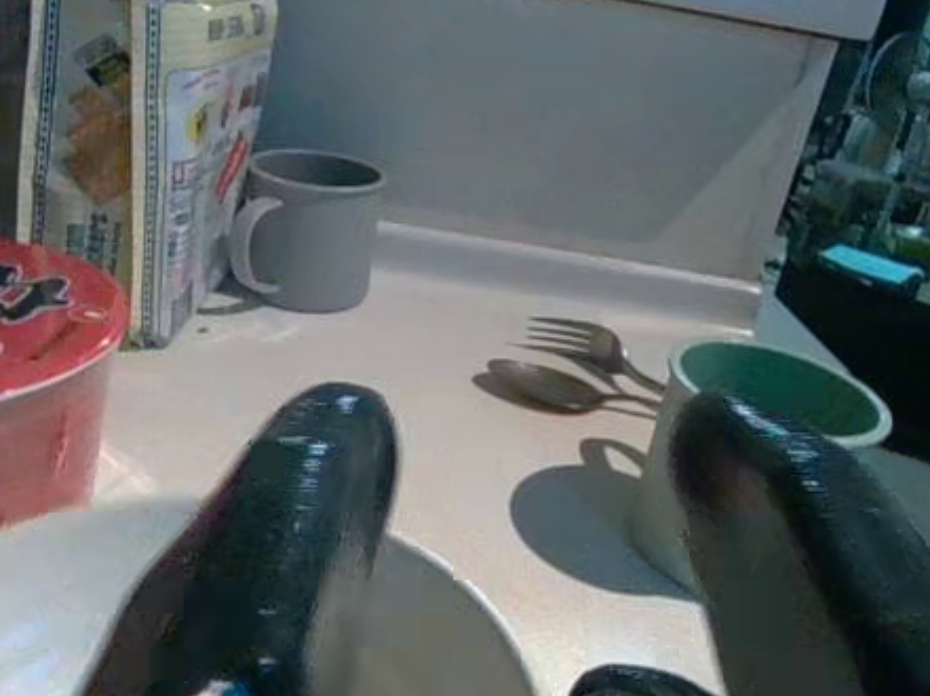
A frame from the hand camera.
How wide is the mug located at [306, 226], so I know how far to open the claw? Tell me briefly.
The real width of the mug located at [306, 226] is roughly 0.088 meters.
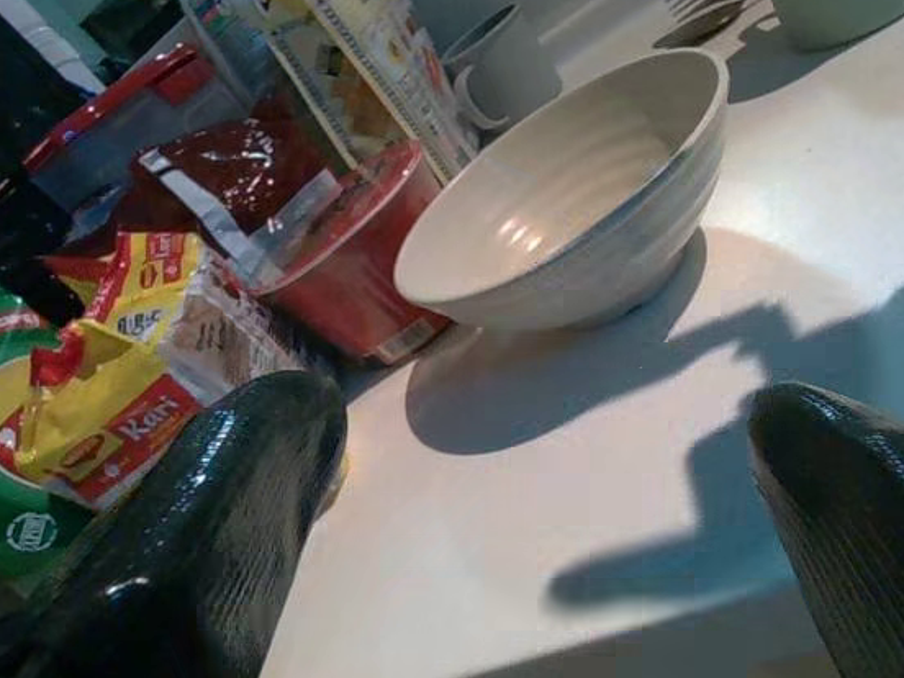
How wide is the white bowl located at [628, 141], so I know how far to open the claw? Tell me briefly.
The real width of the white bowl located at [628, 141] is roughly 0.128 meters.
